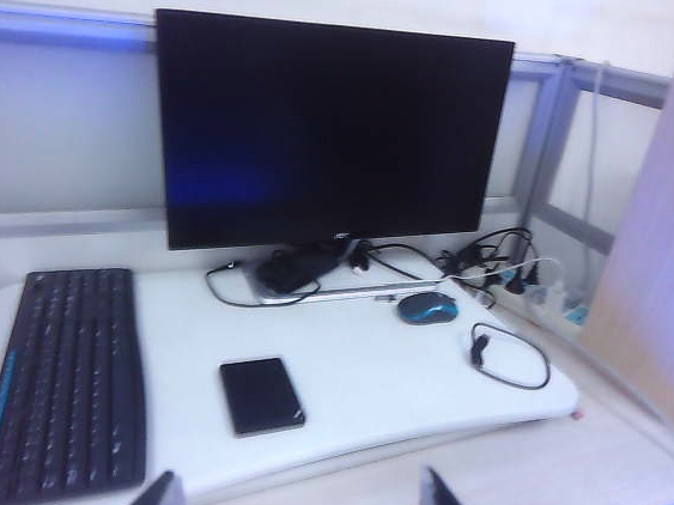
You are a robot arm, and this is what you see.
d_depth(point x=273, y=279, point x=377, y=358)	129 mm
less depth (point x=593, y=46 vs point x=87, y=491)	point x=87, y=491
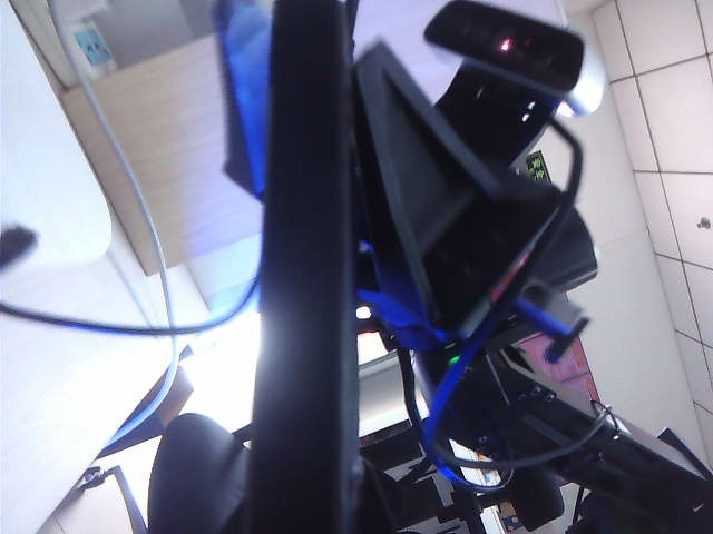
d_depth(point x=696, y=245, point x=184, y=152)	3006 mm
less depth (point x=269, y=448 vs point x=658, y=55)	point x=269, y=448
